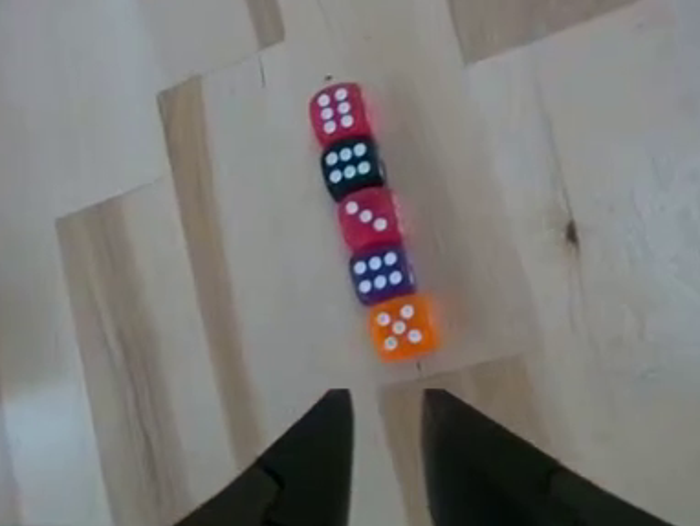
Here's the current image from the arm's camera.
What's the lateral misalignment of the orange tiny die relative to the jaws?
From here, 0.4 cm right.

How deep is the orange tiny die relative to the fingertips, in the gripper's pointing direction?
Roughly 3.4 cm.

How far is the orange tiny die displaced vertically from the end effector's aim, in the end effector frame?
Just 0.4 cm up.

